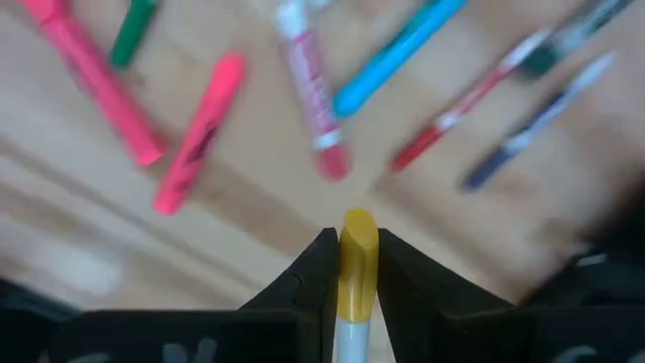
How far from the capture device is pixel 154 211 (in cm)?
24.4

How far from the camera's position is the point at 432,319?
0.061 m

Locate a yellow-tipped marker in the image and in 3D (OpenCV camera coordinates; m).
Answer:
(358, 247), at (0.010, 0.018, 0.093)

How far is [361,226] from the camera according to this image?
98 millimetres

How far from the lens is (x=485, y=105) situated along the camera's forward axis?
233 millimetres

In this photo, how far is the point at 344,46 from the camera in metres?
0.211

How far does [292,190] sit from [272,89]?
74 millimetres

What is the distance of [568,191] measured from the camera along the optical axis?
0.272 m

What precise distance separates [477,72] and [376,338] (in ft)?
0.821

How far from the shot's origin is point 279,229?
257 mm

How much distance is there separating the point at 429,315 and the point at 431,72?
19.7 cm

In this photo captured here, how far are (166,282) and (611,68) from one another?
376mm

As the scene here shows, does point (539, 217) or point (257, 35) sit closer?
point (257, 35)

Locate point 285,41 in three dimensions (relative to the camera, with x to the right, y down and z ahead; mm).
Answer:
(-24, -88, 203)

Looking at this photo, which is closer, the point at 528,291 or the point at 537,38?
the point at 537,38

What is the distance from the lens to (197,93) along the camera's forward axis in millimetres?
214

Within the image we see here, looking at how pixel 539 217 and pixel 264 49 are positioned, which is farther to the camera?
pixel 539 217

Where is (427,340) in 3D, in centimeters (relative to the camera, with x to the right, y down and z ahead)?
(2.0, 3.1, 6.4)
